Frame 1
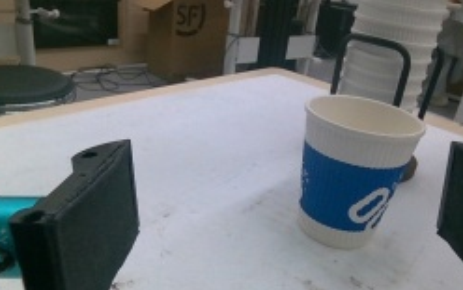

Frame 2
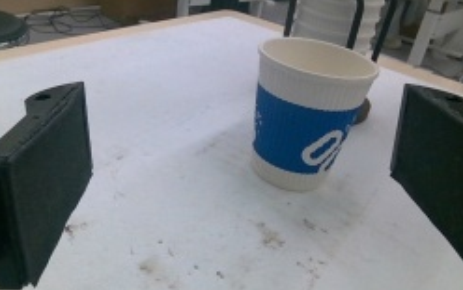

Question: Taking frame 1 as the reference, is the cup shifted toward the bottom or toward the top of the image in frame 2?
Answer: toward the top

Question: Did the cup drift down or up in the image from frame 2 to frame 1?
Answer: down

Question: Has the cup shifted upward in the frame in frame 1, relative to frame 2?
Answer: no

